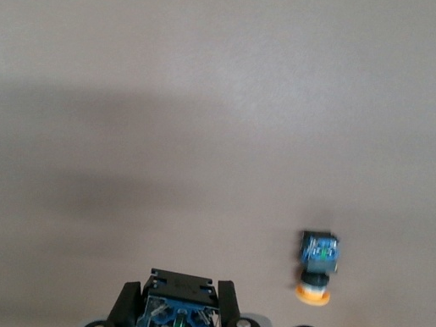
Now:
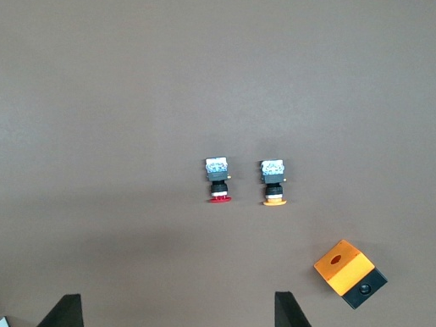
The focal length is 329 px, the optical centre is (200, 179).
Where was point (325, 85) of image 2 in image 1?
[431, 137]
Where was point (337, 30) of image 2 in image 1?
out of view
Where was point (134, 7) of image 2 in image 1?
out of view
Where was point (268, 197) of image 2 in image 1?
[305, 288]
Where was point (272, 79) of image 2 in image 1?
[354, 112]
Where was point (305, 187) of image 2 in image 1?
[356, 275]
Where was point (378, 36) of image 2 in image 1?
out of view
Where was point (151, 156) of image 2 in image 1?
[139, 194]
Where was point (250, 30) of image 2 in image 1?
[342, 24]
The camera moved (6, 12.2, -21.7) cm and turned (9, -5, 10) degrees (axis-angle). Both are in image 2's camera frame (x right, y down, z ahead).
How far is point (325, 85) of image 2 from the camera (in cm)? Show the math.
In image 1: (431, 137)
Lens distortion: small
Without the rotation = (431, 137) rotated by (-9, 5, -10) degrees = (465, 144)
Disparity in x = 465 - 325 = 140 px
Pixels from centre = 465 - 200 = 265 px
Depth = (focal length * move right - pixels from centre * move ahead) / disparity = (329 * 6 - 265 * (-21.7)) / 140 = (1974 - (-5750.5)) / 140 = 7724.5 / 140 = 55.2 cm
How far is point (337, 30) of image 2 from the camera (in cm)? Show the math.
In image 1: out of view, so can't triangulate
Depth by eye ≈ 53.9 cm
